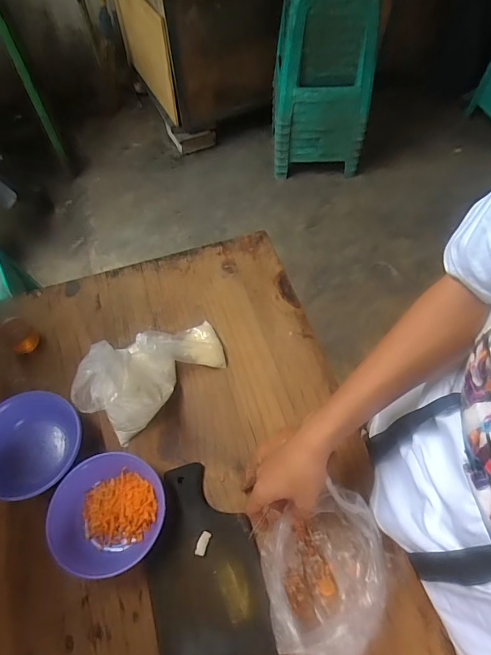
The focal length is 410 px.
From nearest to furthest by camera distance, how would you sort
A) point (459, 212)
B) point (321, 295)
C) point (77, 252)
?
point (321, 295)
point (459, 212)
point (77, 252)

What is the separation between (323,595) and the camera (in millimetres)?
501

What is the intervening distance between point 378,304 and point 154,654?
64.74 inches

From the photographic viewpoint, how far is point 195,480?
58.7cm

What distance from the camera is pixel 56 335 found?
771 mm

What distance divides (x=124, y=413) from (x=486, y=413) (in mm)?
482

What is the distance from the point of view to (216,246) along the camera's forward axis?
0.854m

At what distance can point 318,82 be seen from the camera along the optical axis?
2.246 metres

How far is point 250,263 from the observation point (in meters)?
0.828

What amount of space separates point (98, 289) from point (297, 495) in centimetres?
57.2

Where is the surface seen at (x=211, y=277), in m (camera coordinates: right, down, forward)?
(-0.067, -0.097, 0.808)

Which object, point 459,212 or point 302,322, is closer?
point 302,322

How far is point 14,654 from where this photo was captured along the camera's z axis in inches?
19.88

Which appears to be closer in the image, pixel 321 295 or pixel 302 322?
pixel 302 322

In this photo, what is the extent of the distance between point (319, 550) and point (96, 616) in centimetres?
29.8

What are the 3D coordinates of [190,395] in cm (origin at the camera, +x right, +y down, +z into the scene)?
(-9.0, 11.2, 67.3)

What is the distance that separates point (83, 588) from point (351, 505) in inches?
14.33

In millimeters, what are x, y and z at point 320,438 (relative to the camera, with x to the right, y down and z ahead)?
(79, 118, 430)

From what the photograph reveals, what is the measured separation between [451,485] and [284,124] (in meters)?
2.304

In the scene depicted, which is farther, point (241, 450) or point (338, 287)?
point (338, 287)

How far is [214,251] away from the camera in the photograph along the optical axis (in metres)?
0.850

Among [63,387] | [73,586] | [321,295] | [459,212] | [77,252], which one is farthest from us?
[77,252]

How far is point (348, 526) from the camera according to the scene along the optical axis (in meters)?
0.535
